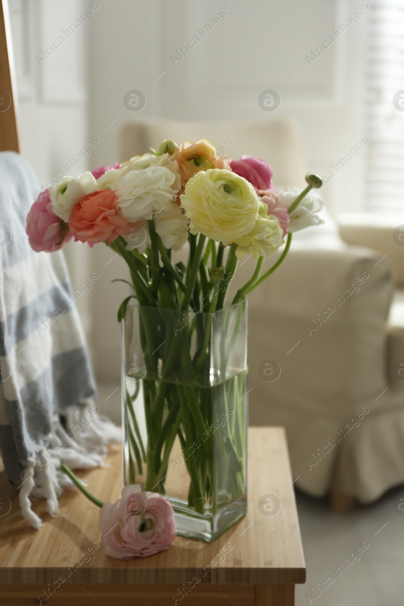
> What depth would a depth sensor at the camera report for the glass vase at pixel (187, 411)? In m, please. Just the number.
0.786
> Which is nearer to us in this shot, the bouquet of ranunculus at pixel (166, 288) or the point at (273, 440)?
bouquet of ranunculus at pixel (166, 288)
> What distance separates the pink ranunculus flower at pixel (137, 524) from the camera? In m, please. Just the number.
0.773
> Which is farther away in this picture, the point at (163, 456) or the yellow ranunculus flower at pixel (220, 205)?
point at (163, 456)
> What is the Euclidean distance between the pink ranunculus flower at pixel (137, 524) and the point at (163, 456)? In m, please. Just the number.
0.066
> Is the point at (97, 199) out past 0.5m from the camera? Yes or no?
Yes
> What depth does the camera see the point at (203, 514) at? In m, please. Just the number.
0.798
